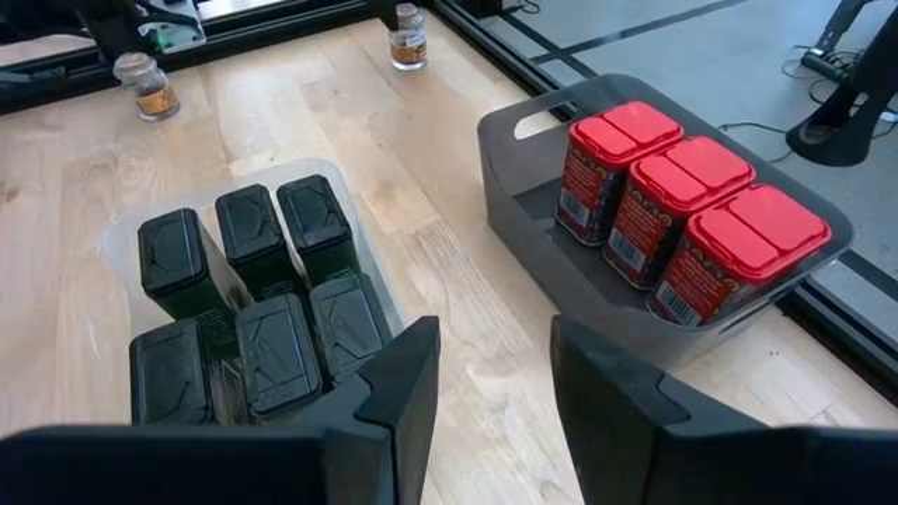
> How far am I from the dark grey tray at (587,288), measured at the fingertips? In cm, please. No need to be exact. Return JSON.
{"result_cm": 16}
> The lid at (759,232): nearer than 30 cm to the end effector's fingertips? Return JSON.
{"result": true}
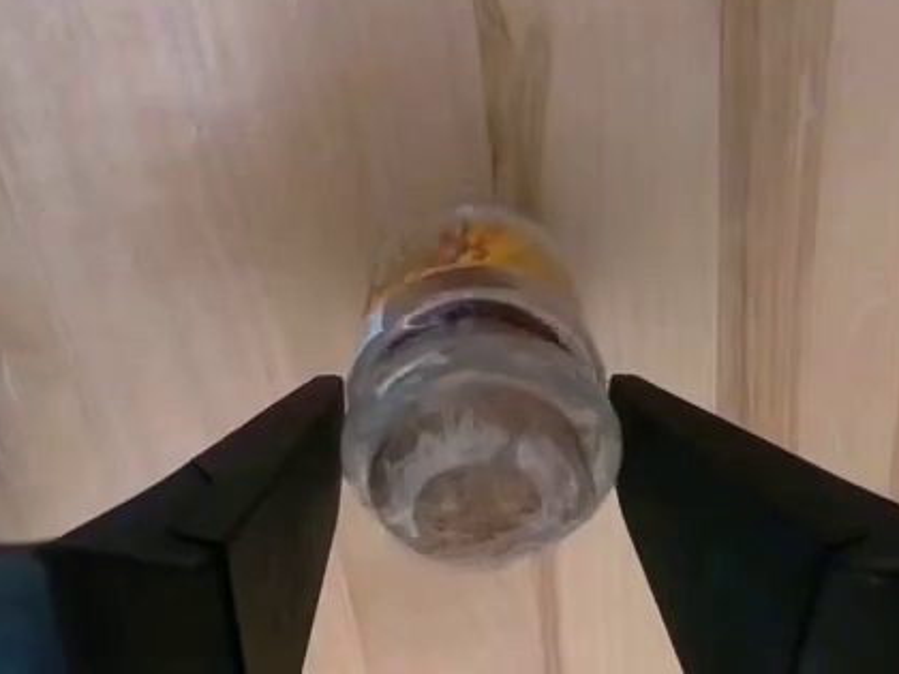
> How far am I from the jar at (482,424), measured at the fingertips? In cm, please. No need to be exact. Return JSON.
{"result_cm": 2}
